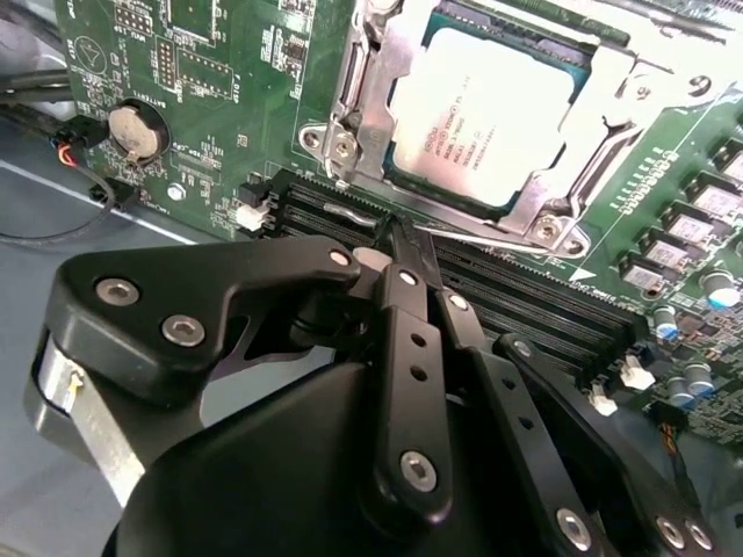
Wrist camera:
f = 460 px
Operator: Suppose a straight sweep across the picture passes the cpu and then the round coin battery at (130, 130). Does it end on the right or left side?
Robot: left
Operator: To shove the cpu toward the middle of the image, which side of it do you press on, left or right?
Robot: right
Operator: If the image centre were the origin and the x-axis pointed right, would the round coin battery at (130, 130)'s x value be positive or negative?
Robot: negative
